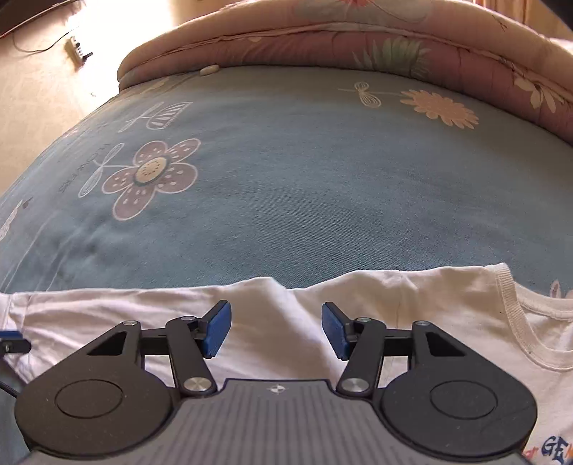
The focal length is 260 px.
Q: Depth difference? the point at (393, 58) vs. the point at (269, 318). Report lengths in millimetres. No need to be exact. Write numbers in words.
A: two hundred sixty-two millimetres
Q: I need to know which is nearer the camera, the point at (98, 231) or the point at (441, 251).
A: the point at (441, 251)
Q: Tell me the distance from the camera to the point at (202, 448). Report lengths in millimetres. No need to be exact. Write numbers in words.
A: thirty-seven millimetres
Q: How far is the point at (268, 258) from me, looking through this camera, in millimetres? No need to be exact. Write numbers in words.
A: two hundred twenty-one millimetres
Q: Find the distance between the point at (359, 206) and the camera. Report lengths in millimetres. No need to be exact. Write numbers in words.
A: two hundred forty-three millimetres
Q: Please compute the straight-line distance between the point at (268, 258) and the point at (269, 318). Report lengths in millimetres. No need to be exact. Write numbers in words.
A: fifty-six millimetres
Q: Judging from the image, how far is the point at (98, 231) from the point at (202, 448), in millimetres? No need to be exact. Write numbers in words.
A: three hundred twenty millimetres
